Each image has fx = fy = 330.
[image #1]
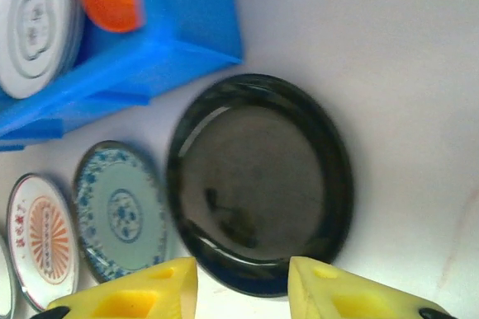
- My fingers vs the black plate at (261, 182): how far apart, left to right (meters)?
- 0.013 meters to the right.
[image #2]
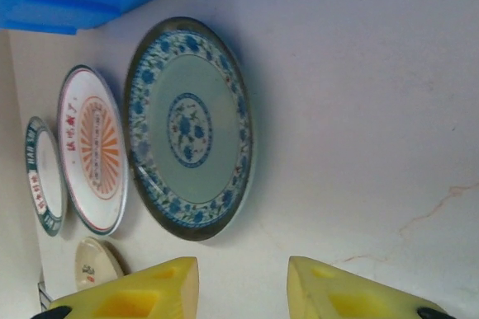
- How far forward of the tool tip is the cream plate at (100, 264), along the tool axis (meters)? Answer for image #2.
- 0.218 meters.
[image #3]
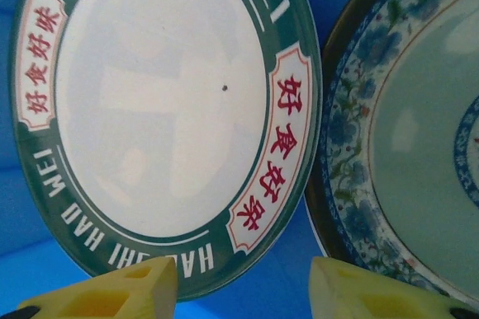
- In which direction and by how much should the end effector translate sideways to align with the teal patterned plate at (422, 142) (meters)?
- 0.058 meters to the right.
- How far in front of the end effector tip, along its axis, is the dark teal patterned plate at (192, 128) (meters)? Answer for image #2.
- 0.145 meters.
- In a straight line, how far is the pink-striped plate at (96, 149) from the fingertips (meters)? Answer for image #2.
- 0.306 meters.
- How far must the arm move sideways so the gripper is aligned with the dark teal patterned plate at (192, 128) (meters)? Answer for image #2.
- 0.035 meters to the left.
